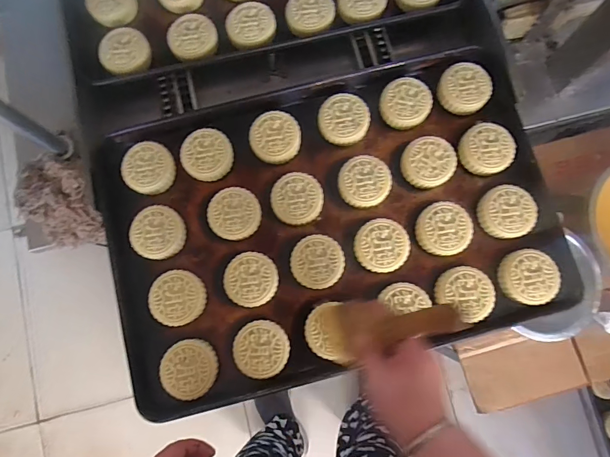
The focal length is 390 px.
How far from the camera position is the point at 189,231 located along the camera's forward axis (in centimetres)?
55.5

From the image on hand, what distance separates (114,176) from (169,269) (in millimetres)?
152

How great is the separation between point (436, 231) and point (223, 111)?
1.147 feet

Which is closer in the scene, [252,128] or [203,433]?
[252,128]

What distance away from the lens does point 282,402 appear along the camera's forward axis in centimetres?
112.8

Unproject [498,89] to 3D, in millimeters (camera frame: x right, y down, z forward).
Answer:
(279, -201, 564)

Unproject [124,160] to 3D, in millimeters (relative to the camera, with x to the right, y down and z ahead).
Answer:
(-255, -96, 550)

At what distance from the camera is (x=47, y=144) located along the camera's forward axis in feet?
1.82

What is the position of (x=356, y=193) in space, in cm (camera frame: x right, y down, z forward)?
(7.1, -4.9, 53.9)

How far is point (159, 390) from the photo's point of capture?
49.9cm

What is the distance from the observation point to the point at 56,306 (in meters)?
1.19

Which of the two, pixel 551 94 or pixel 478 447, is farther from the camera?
pixel 551 94

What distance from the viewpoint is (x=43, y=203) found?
1.851ft

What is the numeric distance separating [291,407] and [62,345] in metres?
0.72

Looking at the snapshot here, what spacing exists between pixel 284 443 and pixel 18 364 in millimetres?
848

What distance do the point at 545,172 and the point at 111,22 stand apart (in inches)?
31.23

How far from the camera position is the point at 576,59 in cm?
56.7

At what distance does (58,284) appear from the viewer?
1191 millimetres

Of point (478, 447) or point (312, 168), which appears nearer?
point (478, 447)

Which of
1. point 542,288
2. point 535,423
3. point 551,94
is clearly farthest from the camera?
point 535,423

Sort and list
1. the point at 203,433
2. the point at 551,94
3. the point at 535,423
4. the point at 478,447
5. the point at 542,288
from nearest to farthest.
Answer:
the point at 478,447 < the point at 542,288 < the point at 551,94 < the point at 203,433 < the point at 535,423

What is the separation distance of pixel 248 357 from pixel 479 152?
42.0 centimetres

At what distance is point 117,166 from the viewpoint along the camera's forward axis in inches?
21.71
